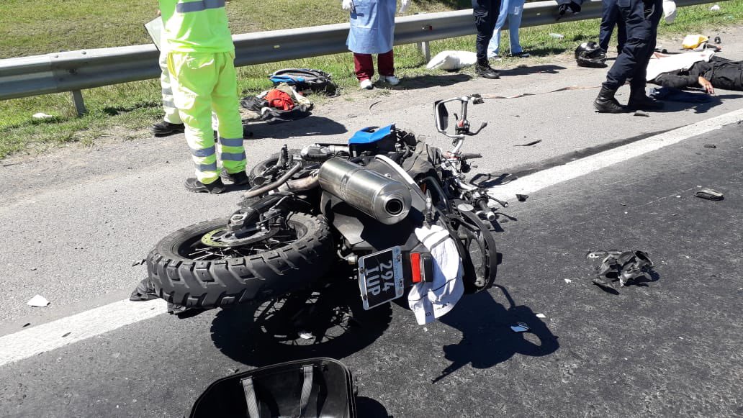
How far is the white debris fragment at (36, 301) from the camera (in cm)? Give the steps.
Edges: (27, 302), (49, 302)
True size ≈ 13.1 cm
Size in pixels = 49 − 27 = 22 px
Focal length ≈ 600 px
Depth = focal length × true size / size in pixels = 600 × 13.1 / 22 = 357.3 cm
